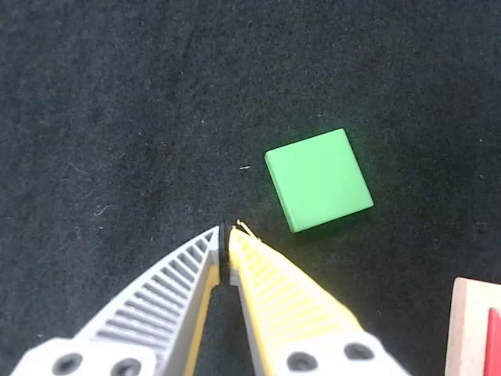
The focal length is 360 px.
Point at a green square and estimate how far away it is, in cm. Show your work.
Position in the image: (318, 180)
Opposite edges: (304, 139), (332, 220)
Apparent span = sqrt((332 - 304)^2 + (220 - 139)^2) = 86 px
Actual span ≈ 3.5 cm
Distance = focal length * actual span / apparent span = 360 * 3.5 / 86 = 14.7 cm
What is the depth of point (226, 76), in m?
0.16
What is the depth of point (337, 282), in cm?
14.7
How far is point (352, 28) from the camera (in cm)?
16.7
